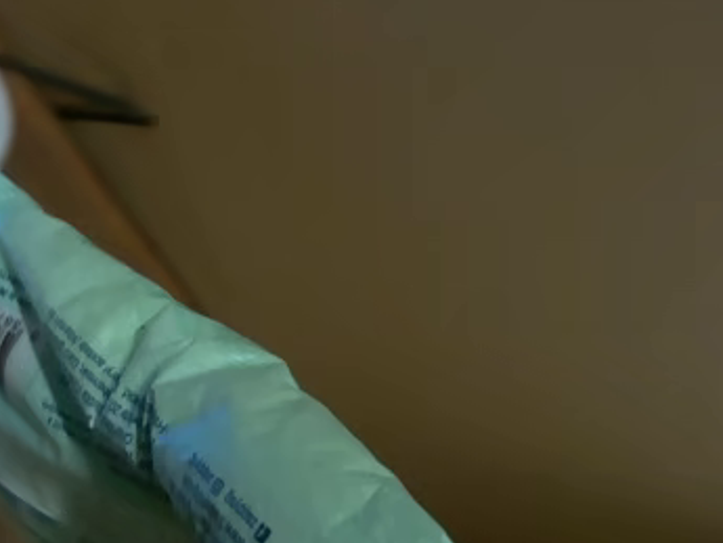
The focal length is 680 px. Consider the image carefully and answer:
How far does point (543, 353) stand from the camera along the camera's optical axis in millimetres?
393

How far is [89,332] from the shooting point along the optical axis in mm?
96

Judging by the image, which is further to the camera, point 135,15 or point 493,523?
point 493,523

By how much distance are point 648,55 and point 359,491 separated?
0.218 m

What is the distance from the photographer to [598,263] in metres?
0.328

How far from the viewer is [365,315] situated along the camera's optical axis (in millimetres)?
405

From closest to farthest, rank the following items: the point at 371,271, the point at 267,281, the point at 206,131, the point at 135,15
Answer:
the point at 135,15 < the point at 206,131 < the point at 371,271 < the point at 267,281

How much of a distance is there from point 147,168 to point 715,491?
1.350 ft

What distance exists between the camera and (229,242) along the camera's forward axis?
0.379m

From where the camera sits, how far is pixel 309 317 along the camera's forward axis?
0.421m

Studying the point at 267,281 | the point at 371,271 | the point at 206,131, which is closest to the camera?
the point at 206,131

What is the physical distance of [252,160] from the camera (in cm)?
32.5

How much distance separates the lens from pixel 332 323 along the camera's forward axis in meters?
0.420

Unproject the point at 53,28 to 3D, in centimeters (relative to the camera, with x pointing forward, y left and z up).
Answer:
(28.7, 13.4, 10.6)

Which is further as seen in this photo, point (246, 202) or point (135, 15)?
point (246, 202)

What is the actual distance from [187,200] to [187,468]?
0.967 ft

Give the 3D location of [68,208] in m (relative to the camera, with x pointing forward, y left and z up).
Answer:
(0.349, 0.156, 0.034)

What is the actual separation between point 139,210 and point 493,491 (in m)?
0.356

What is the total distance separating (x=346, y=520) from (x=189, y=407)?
0.083 feet

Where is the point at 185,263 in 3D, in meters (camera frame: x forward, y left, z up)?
(0.405, 0.107, 0.005)

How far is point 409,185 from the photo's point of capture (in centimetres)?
31.5

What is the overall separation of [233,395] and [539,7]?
7.96 inches

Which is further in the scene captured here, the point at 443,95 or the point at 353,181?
the point at 353,181
